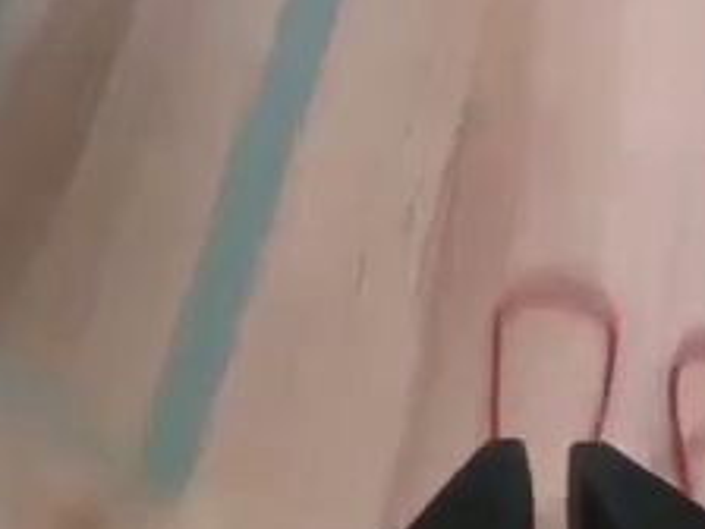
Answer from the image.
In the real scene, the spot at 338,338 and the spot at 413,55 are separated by 0.096 m, point to point.
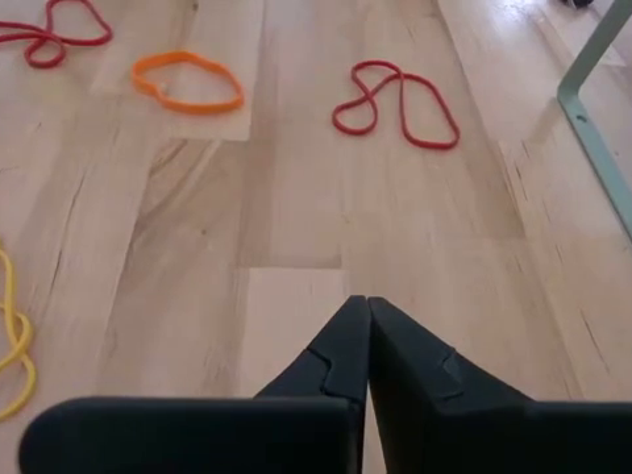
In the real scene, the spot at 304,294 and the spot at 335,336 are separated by 0.099 m, point to point.
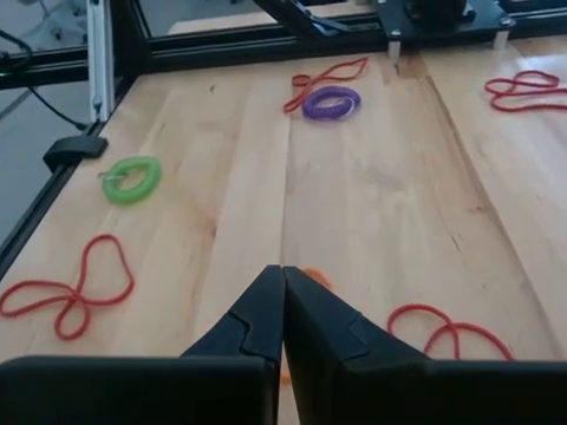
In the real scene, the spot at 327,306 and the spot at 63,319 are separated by 0.209 m, point to point.
